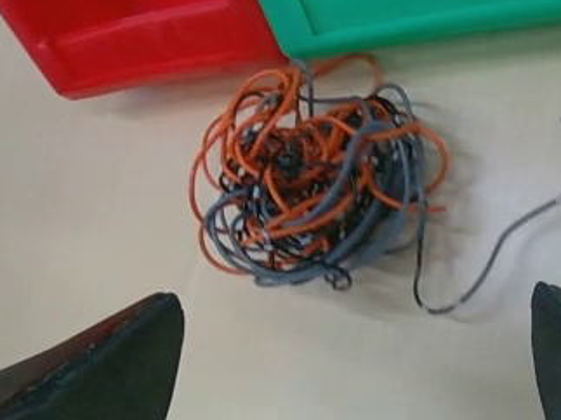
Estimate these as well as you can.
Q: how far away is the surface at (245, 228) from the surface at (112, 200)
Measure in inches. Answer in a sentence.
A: In the real scene, the surface at (112, 200) and the surface at (245, 228) are separated by 4.5 inches, point to point.
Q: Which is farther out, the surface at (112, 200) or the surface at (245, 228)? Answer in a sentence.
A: From the camera's viewpoint, the farther of the surface at (112, 200) and the surface at (245, 228) is the surface at (112, 200).
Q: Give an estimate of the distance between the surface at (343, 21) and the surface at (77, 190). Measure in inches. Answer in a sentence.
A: The estimated distance from the surface at (77, 190) to the surface at (343, 21) is 6.7 inches.
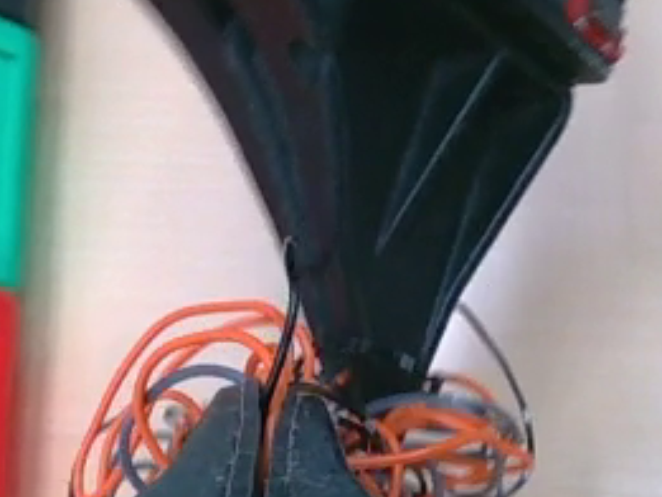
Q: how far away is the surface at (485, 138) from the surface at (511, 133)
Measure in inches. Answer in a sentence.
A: In the real scene, the surface at (511, 133) and the surface at (485, 138) are separated by 0.2 inches, point to point.
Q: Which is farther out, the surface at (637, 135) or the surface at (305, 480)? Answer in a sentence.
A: From the camera's viewpoint, the farther of the surface at (637, 135) and the surface at (305, 480) is the surface at (637, 135).
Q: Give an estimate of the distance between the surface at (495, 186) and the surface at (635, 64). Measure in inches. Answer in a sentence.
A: The estimated distance from the surface at (635, 64) to the surface at (495, 186) is 7.8 inches.
